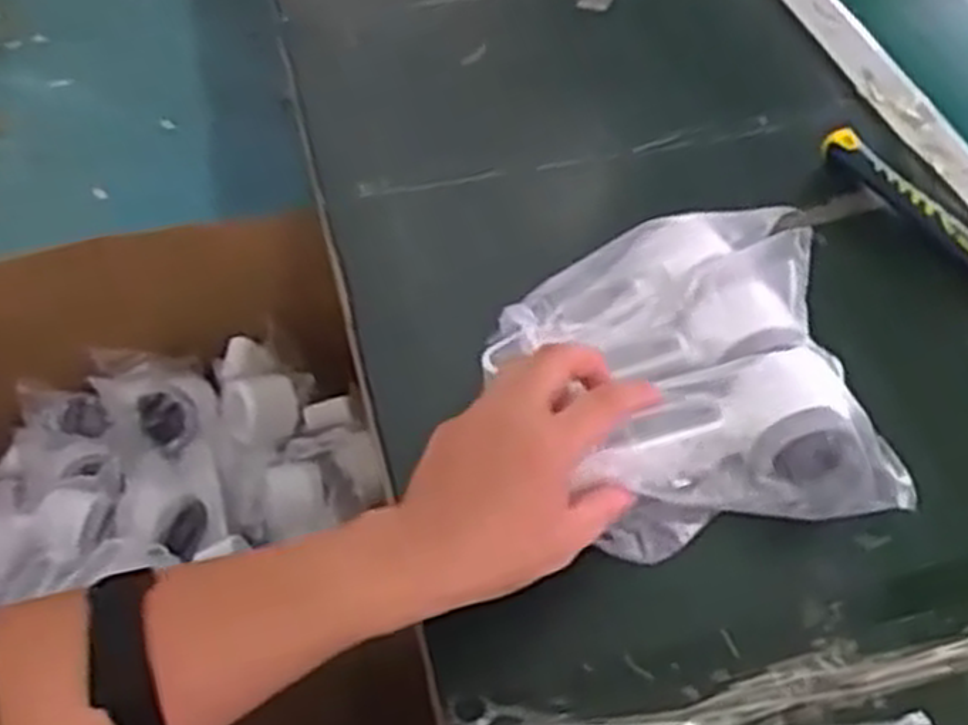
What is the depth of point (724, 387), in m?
0.527
